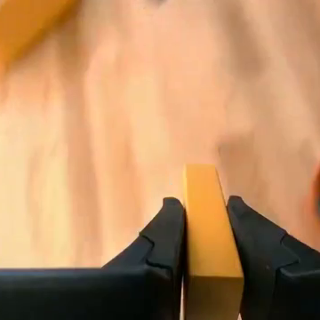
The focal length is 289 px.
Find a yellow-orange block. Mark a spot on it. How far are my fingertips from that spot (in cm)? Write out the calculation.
Where the fingertips would meet: at (201, 213), depth: about 11.0 cm
Yellow-orange block: at (204, 221), depth: about 8.9 cm
Forward = object depth - fingertip depth = 8.9 - 11.0 = -2.1 cm
Right of the fingertips: about -0.1 cm
Down from the fingertips: about -0.1 cm
Total distance = sqrt(forward^2 + right^2 + down^2) = sqrt((-2.1)^2 + (-0.1)^2 + (-0.1)^2) = 2.1 cm
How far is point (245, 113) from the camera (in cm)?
33.4
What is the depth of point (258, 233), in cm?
7.5
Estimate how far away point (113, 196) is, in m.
0.318
